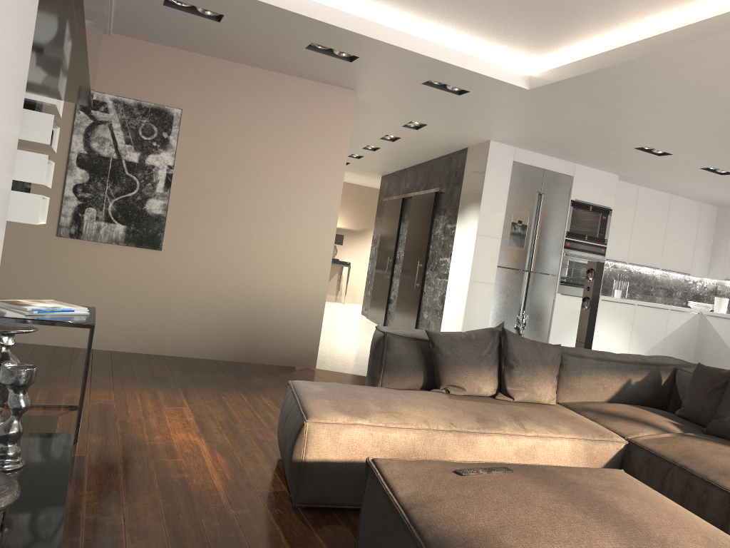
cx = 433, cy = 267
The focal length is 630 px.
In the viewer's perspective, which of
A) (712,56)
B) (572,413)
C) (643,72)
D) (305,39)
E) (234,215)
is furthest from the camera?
(234,215)

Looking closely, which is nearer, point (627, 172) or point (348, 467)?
point (348, 467)

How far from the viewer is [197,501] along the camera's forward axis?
2.51 m

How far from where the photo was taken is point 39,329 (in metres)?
4.89

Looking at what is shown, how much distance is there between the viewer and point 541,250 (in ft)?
23.7

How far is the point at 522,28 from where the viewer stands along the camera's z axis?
410 cm

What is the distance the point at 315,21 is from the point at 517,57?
59.7 inches

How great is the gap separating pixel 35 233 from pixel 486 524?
15.2 ft

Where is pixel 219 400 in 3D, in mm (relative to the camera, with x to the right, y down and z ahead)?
(-1389, 858, 4054)

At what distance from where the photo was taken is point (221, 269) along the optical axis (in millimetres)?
5302

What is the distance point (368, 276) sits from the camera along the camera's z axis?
1113 centimetres

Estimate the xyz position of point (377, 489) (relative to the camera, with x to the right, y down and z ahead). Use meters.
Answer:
(-0.18, 0.71, 2.00)

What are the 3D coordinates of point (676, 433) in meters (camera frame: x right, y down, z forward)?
(1.19, 0.81, 3.08)

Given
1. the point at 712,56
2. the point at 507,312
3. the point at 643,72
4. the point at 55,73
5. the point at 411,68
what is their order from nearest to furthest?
1. the point at 55,73
2. the point at 712,56
3. the point at 643,72
4. the point at 411,68
5. the point at 507,312

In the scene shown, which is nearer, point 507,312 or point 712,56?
point 712,56

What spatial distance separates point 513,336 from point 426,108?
3098 mm

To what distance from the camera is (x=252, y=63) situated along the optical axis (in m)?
5.21

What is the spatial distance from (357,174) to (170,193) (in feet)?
21.3

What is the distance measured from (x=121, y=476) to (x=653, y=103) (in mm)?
4131

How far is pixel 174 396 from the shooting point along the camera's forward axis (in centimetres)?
399

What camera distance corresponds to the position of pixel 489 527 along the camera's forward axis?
1.64m

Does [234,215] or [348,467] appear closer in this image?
[348,467]

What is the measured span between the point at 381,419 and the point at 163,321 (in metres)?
3.23
